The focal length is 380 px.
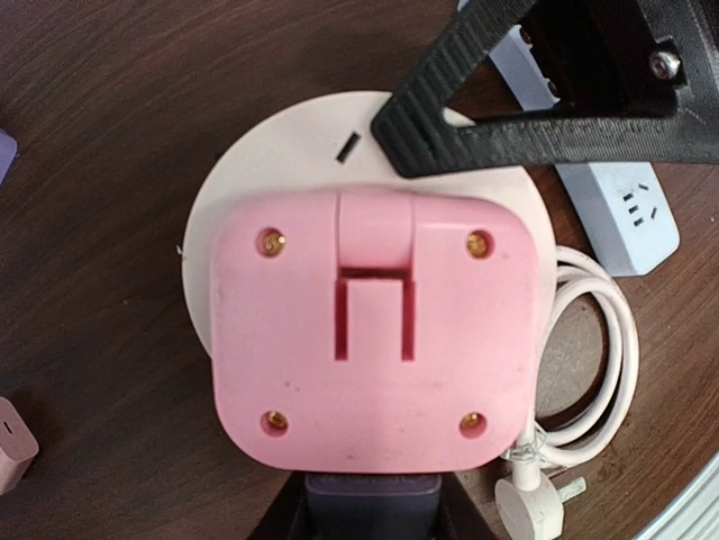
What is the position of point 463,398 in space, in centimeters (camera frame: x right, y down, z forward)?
(1.8, 2.3, 7.0)

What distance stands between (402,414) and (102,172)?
18.9cm

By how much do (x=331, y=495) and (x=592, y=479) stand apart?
0.587 ft

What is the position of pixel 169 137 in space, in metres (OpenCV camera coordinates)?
(-0.100, -0.072, 0.162)

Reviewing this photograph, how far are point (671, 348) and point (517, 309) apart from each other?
189 millimetres

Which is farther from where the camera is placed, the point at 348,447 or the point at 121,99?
the point at 121,99

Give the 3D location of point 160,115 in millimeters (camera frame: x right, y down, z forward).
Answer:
(-108, -85, 162)

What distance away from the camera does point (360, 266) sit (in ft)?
0.233

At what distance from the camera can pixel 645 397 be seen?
0.172 m

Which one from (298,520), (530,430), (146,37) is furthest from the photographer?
(146,37)

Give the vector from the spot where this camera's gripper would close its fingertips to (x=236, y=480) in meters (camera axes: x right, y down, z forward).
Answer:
(-0.065, 0.042, 0.063)

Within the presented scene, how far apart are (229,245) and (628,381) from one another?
19.4 cm

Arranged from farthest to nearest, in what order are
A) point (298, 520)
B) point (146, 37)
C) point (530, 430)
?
point (146, 37), point (530, 430), point (298, 520)

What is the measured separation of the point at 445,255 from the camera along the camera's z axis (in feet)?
0.225

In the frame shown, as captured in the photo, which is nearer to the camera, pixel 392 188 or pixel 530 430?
pixel 392 188

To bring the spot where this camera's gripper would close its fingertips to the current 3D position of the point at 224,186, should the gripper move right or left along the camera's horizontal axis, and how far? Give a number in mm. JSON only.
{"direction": "left", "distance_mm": 35}

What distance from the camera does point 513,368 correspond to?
0.069 meters

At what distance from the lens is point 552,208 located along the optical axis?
17.2 cm

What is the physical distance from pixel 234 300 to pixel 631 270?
16.8 centimetres

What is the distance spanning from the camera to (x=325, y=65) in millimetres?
168

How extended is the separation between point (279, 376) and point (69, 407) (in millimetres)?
173

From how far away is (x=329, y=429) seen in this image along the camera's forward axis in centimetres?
7.0

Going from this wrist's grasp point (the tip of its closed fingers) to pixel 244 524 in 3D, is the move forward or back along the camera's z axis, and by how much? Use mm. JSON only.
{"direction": "forward", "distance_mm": 62}

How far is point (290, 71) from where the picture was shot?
0.167 metres

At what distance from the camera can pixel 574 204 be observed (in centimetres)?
17.0

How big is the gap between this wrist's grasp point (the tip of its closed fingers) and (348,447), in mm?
31

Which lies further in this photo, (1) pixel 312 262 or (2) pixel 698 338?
(2) pixel 698 338
